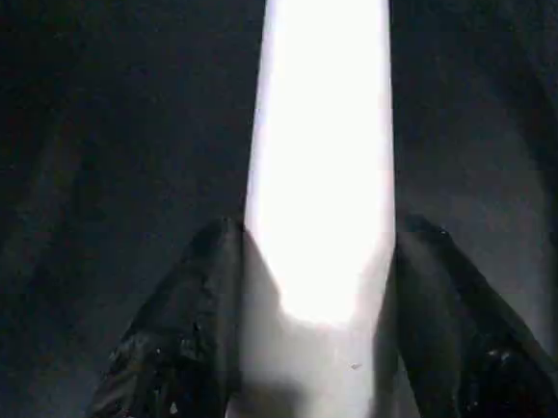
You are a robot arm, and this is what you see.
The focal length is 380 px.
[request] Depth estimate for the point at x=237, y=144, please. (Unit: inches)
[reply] About 6.2in.
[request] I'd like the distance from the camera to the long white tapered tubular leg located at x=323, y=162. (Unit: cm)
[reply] About 9.1cm.
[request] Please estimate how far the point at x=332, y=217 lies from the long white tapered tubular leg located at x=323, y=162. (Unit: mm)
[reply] About 14mm, straight-line.
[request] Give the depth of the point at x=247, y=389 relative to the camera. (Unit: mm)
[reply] Roughly 84mm.
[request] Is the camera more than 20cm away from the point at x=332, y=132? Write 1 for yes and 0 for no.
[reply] 0
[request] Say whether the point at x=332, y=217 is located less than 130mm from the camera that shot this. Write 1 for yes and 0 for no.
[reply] 1
